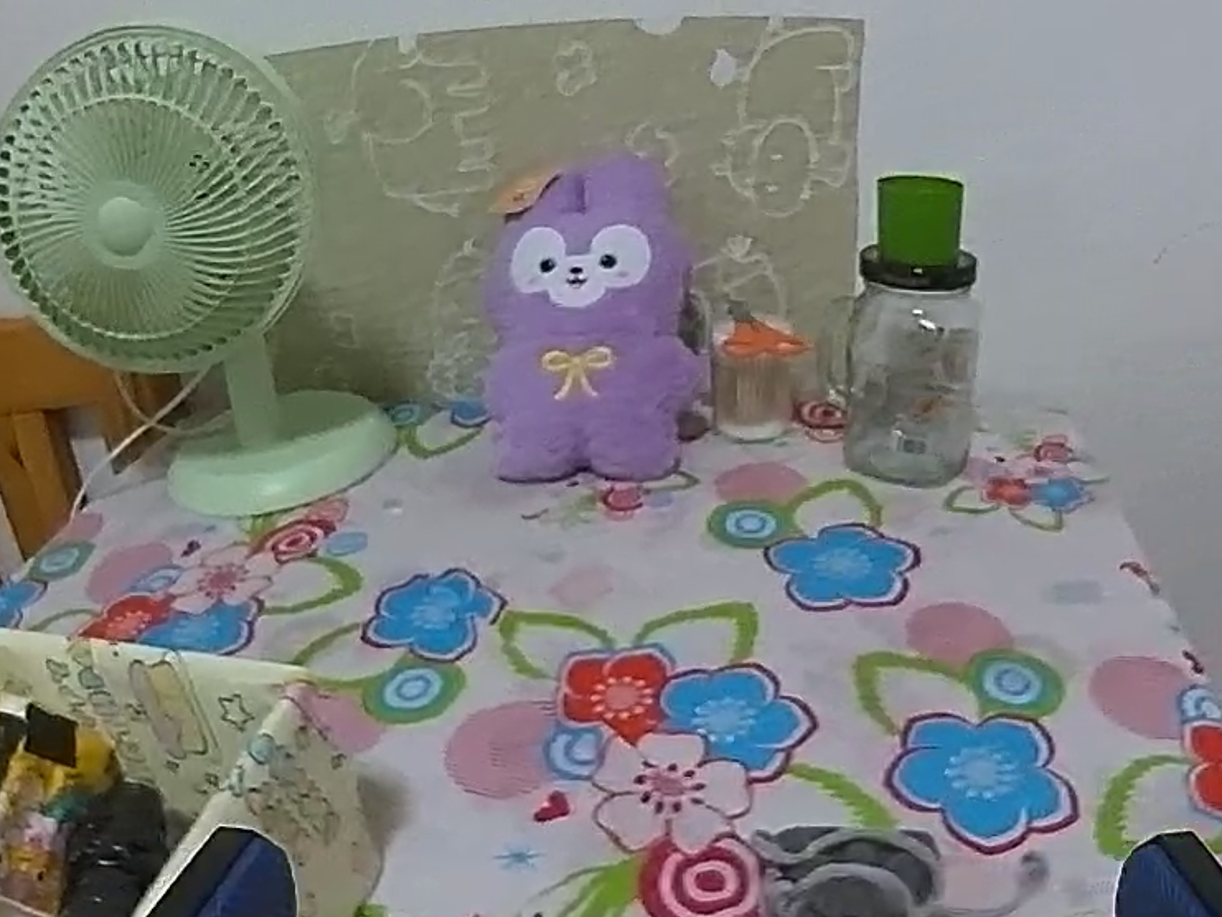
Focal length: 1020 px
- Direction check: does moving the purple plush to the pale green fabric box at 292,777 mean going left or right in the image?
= left
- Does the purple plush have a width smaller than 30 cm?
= Yes
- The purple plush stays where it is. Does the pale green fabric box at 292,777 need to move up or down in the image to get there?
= up
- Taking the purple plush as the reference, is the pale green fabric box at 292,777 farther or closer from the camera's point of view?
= closer
